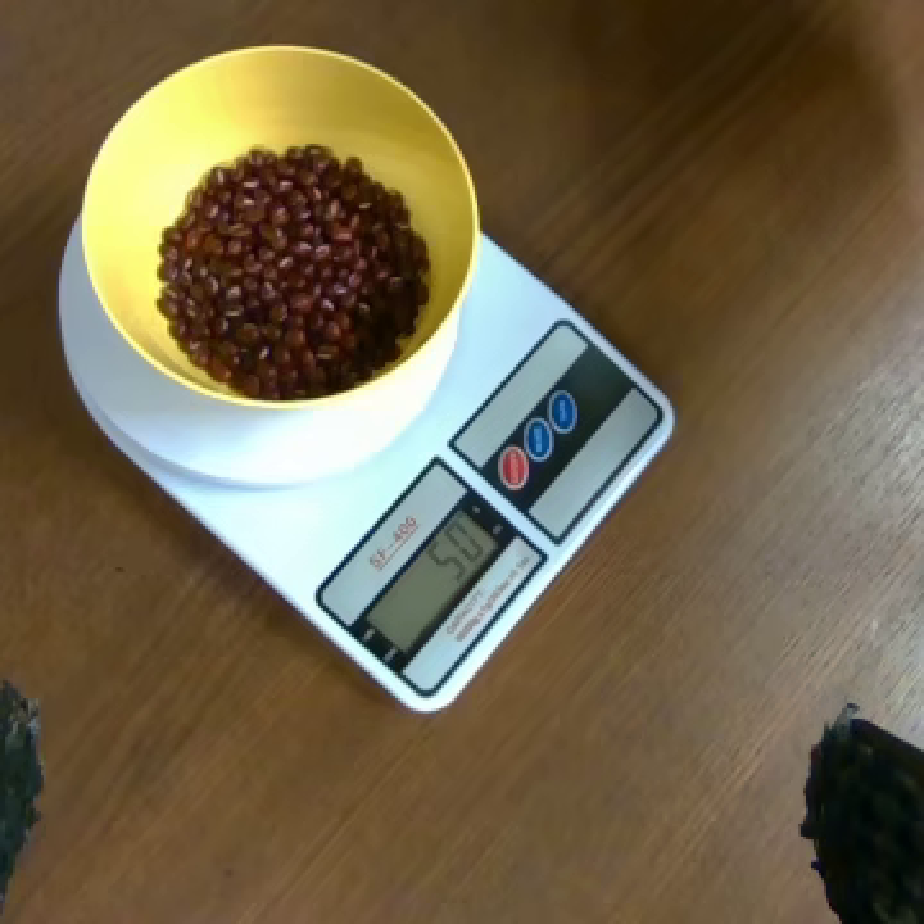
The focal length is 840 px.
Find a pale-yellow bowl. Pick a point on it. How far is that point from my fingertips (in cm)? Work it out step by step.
Where the fingertips would meet: pixel (429, 758), depth: about 9.5 cm
Pale-yellow bowl: pixel (273, 98), depth: about 28.0 cm
Ahead = object depth - fingertip depth = 28.0 - 9.5 = 18.5 cm
Right of the fingertips: about -5.5 cm
Down from the fingertips: about -15.7 cm
Total distance = sqrt(ahead^2 + right^2 + down^2) = sqrt(18.5^2 + (-5.5)^2 + (-15.7)^2) = 24.9 cm
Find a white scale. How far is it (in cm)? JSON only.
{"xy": [432, 522], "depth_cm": 30.4}
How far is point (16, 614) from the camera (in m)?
0.307
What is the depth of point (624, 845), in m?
0.306
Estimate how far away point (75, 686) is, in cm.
30.3
